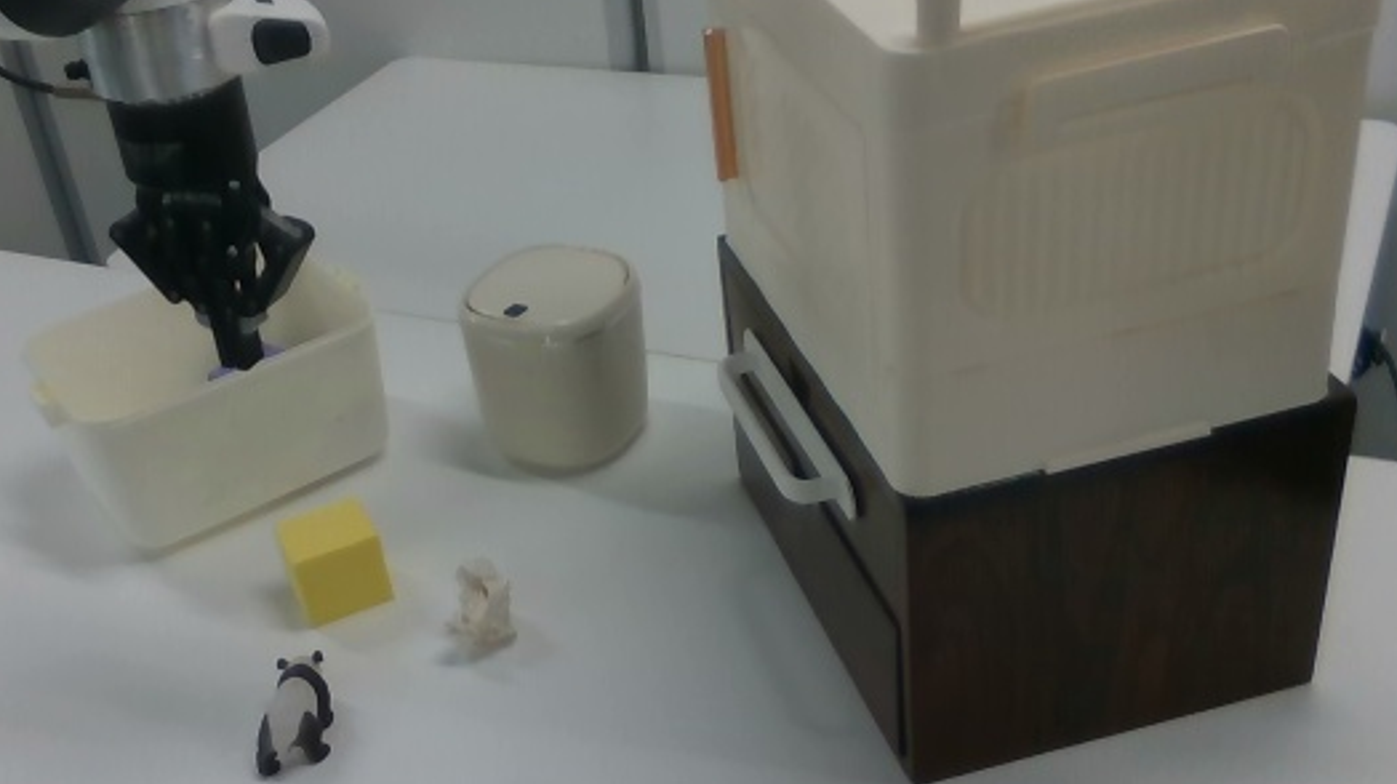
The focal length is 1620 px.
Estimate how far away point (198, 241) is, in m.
0.934
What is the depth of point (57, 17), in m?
0.759
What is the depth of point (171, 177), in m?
0.884
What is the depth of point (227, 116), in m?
0.885
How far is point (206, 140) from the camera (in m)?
0.879
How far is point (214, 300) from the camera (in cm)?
96.2
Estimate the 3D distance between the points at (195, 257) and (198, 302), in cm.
3.0
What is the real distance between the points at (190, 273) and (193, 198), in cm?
4.7
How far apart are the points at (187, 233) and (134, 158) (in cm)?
6.1
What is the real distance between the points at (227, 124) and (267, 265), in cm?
8.3
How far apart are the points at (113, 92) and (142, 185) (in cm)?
5.7
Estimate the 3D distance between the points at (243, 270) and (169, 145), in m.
0.097
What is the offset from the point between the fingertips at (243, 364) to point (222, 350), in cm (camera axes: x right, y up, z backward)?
-1.0, 0.7, 1.4
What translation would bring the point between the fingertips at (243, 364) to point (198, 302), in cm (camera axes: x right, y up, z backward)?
-2.1, 3.5, 2.9
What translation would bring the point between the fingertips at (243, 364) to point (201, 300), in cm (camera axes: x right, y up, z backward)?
-1.9, 3.6, 3.1
